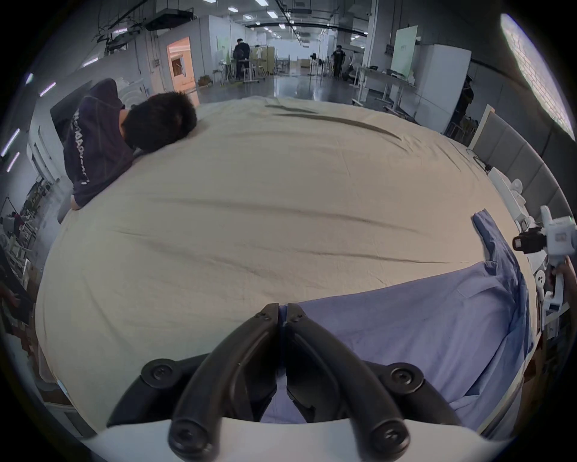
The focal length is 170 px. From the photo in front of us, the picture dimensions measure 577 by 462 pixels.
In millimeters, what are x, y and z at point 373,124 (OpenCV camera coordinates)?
(290, -363, 459)

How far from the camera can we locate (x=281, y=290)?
0.167 m

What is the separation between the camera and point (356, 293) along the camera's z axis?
0.536ft

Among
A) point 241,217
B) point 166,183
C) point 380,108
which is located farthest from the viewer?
point 380,108

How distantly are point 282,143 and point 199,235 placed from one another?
258 mm

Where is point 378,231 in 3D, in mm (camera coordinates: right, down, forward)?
(122, 0, 211)

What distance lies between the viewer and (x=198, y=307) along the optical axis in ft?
0.496

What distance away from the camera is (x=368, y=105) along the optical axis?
2438mm

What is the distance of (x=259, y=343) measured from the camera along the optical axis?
6.8cm

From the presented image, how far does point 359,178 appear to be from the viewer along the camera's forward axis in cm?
27.3

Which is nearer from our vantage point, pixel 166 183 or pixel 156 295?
pixel 156 295

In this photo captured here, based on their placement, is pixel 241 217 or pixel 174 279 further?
pixel 241 217

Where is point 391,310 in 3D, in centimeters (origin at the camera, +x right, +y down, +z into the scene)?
(11.1, 8.5, 15.0)

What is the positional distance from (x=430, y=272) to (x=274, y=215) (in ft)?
0.754

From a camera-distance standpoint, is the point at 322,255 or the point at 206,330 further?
the point at 322,255

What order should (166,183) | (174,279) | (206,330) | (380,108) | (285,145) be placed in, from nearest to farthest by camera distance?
(206,330) < (174,279) < (166,183) < (285,145) < (380,108)

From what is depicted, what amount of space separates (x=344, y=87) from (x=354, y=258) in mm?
5321

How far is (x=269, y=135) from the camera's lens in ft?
1.180

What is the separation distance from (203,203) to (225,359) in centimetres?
22.8

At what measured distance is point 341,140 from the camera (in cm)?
35.9

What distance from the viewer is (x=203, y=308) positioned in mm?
151

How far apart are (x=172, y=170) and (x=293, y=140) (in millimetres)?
269

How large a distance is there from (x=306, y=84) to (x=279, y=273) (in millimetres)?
4882
